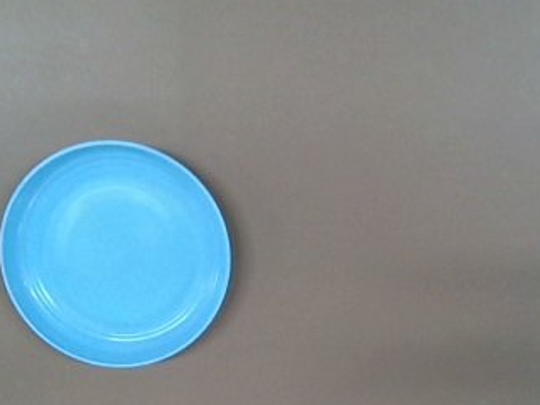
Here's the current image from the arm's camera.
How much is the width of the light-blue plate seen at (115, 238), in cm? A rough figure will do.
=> 20 cm, roughly.
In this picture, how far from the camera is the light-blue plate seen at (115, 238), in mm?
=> The light-blue plate seen at (115, 238) sits about 581 mm away.
